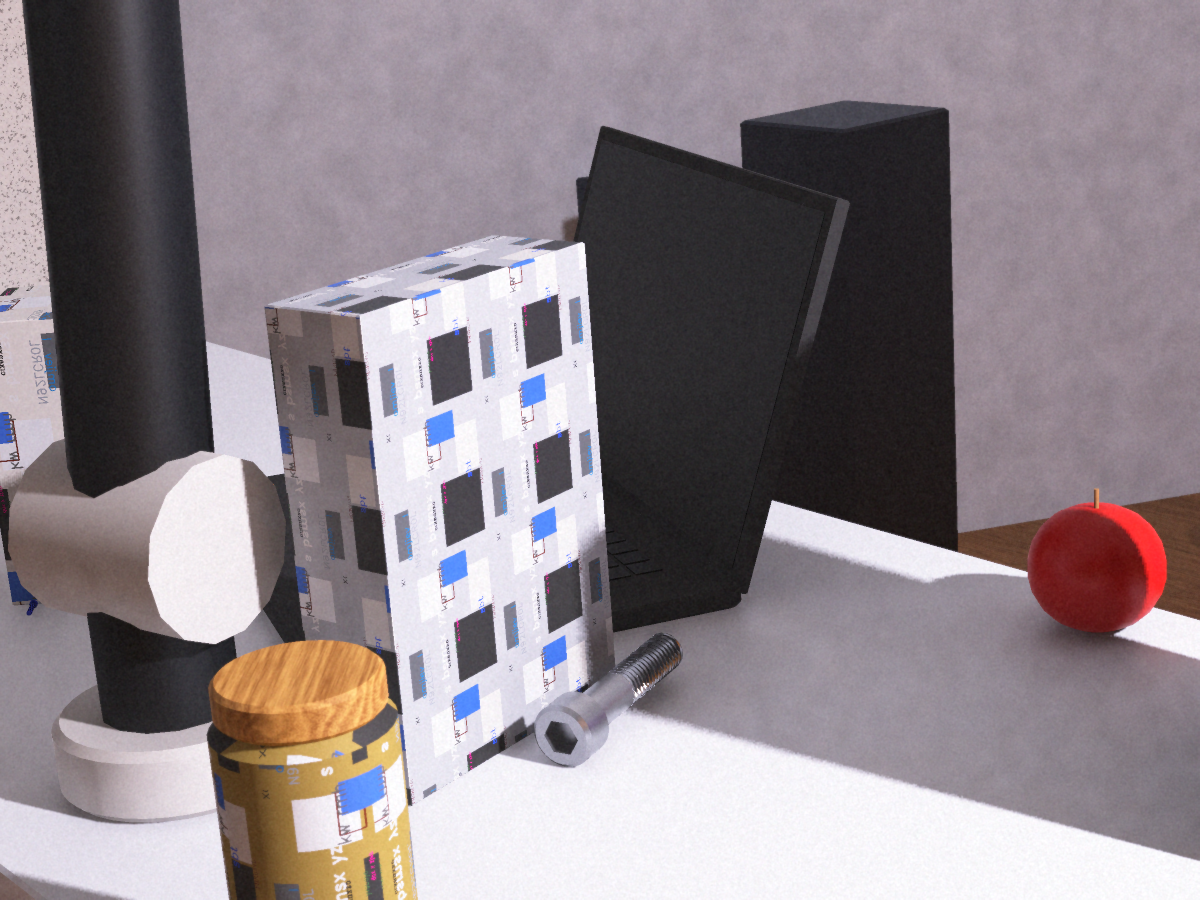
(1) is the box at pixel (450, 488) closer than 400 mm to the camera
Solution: no
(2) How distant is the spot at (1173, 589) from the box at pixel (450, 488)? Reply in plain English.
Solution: Close to 2717 mm.
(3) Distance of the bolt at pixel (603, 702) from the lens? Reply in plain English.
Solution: 978 mm.
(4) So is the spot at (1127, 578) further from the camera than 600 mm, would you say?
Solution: yes
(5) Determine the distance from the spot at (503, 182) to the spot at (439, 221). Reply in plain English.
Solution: Somewhere around 122 mm.
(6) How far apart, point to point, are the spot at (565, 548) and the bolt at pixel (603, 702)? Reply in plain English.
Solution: I get 78 mm.
